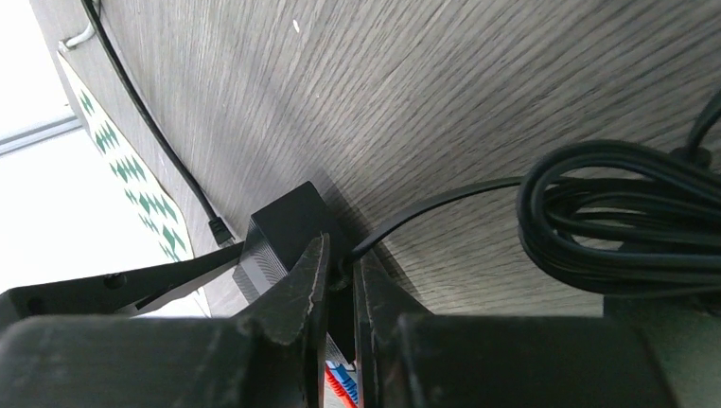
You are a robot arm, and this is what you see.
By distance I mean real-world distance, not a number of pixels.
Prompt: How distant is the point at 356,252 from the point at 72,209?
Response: About 85.5 centimetres.

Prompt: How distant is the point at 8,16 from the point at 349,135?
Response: About 66.3 centimetres.

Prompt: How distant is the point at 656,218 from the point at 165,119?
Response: About 32.3 centimetres.

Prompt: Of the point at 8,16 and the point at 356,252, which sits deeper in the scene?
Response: The point at 8,16.

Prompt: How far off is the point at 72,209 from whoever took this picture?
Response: About 77.8 centimetres.

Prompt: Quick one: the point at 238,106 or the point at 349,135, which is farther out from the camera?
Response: The point at 238,106.

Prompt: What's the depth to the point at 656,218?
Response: About 7.5 centimetres.

